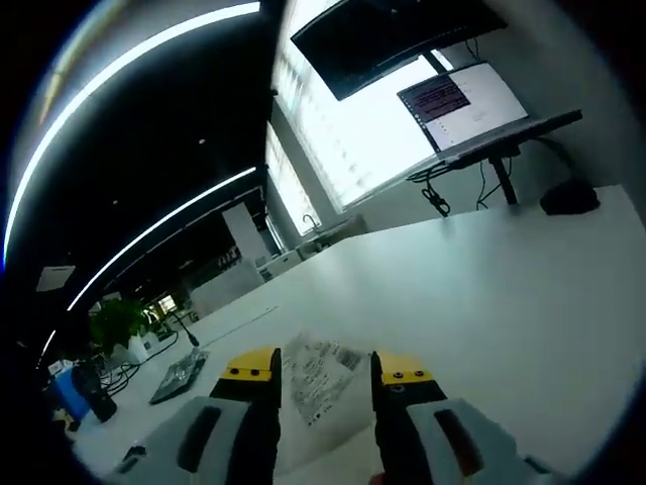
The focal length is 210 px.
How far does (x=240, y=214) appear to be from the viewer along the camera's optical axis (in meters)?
4.875

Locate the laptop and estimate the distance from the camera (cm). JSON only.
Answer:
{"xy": [461, 106], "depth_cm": 42.8}

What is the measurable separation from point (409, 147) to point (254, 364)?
4.021ft

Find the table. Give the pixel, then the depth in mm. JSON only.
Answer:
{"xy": [486, 292], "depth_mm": 154}

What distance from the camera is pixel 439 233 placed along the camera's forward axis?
39.3 centimetres

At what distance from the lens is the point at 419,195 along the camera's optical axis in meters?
1.143

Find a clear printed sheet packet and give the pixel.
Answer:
(323, 390)

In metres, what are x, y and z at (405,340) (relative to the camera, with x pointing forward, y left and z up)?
(0.160, -0.058, -0.075)

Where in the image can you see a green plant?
(116, 322)

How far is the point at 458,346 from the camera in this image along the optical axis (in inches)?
4.72

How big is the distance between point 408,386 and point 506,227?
292 mm

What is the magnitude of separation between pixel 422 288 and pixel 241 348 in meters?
0.293

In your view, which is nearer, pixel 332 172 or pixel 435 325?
pixel 435 325

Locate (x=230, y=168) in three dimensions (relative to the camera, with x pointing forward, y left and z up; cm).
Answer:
(340.1, 192.4, 149.4)

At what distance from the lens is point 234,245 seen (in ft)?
15.833

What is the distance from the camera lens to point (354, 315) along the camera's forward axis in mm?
249

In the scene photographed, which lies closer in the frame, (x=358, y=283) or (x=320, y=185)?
(x=358, y=283)

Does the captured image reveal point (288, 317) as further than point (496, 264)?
Yes

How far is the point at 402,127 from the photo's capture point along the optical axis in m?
1.005

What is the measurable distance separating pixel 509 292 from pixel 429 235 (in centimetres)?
29.9

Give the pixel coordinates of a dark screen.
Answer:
[388,35]

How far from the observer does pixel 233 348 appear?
0.325 m
